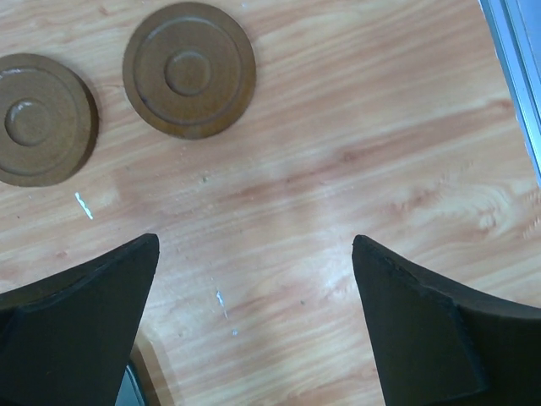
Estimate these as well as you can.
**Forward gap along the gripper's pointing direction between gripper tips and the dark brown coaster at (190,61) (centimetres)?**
Roughly 18 cm ahead of the tips.

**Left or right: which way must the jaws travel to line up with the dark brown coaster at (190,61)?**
Should be left.

